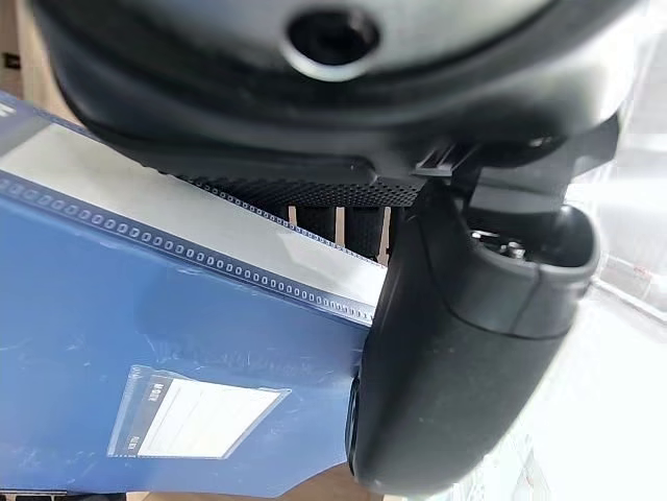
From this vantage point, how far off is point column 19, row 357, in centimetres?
Somewhere near 8.8 cm.

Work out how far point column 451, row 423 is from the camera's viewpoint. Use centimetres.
About 7.4 cm.

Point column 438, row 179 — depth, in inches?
Maybe 2.6 in.

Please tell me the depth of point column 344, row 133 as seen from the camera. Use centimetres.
Approximately 5.3 cm.

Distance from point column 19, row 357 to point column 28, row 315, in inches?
0.7 in

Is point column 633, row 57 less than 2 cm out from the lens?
No

